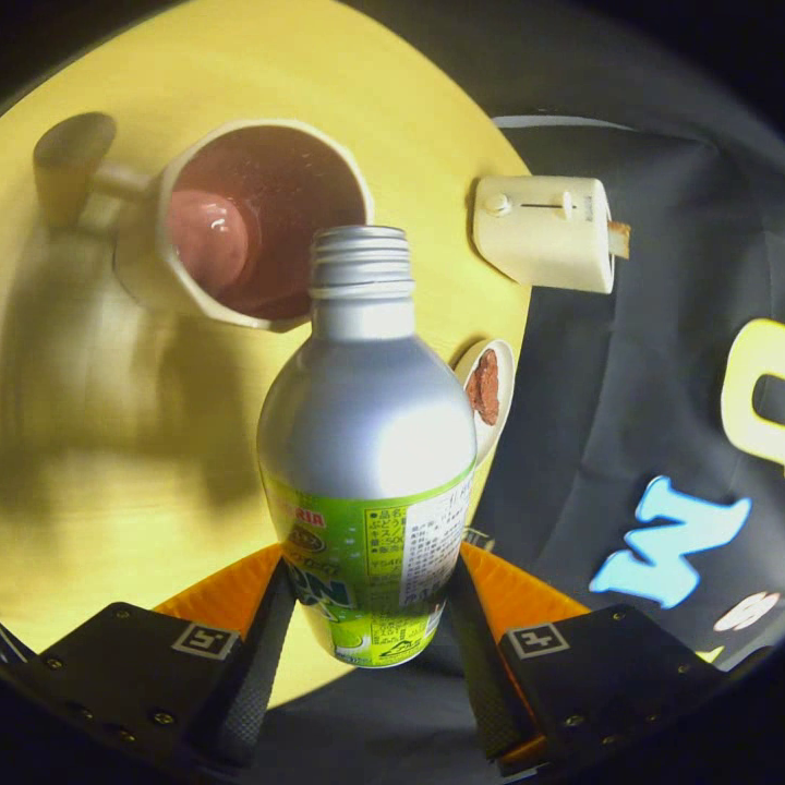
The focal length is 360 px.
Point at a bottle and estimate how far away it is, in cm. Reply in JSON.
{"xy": [366, 423], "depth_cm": 7.7}
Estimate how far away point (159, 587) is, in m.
0.222
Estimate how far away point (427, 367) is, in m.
0.086
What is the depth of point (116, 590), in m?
0.193
